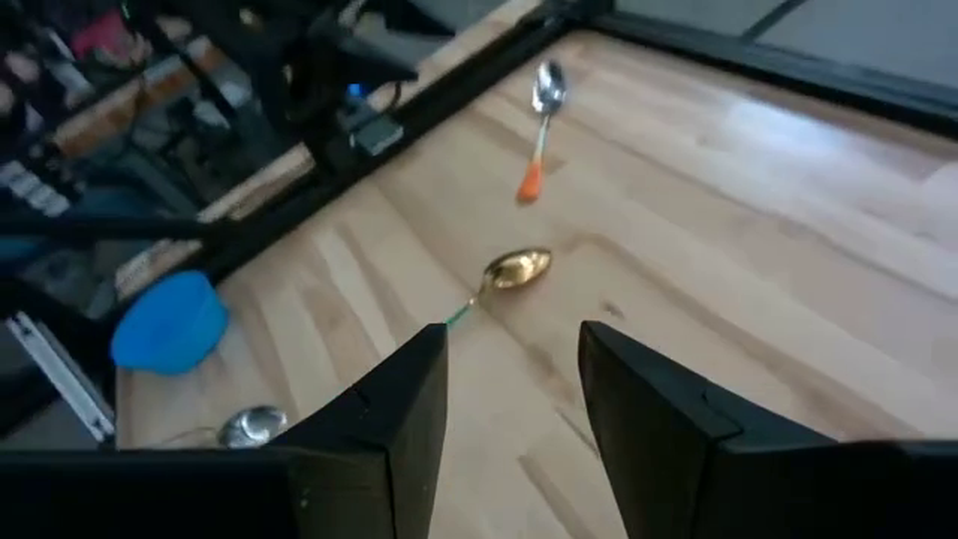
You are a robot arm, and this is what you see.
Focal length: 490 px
[request] How far ahead of the fingertips is the shiny spoon at (x=258, y=424), measured along the gripper's pointing direction, in mm?
[reply] approx. 257 mm
[request] My hand camera: how far up or down to the shiny spoon at (x=258, y=424) from my aim, in mm?
[reply] 225 mm down
[request] Camera view: the shiny spoon at (x=258, y=424) left or right of the gripper?
[reply] left
